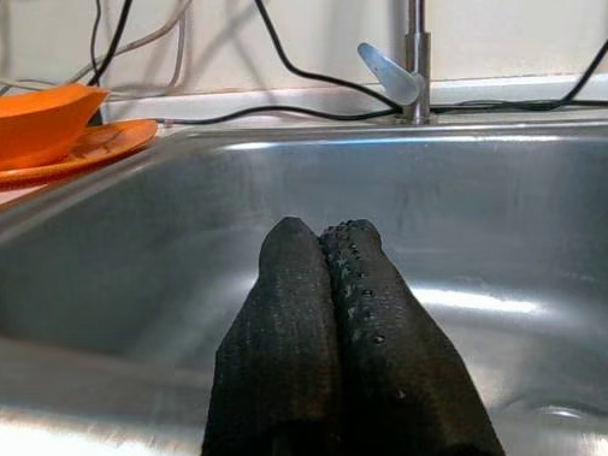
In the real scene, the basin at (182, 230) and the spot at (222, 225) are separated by 43 millimetres, point to point.
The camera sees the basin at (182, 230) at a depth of 497 millimetres.
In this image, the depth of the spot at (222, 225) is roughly 516 millimetres.
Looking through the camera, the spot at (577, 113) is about 483 millimetres away.
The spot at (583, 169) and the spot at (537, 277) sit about 108 millimetres from each other.
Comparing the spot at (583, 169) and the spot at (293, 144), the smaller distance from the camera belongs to the spot at (583, 169).
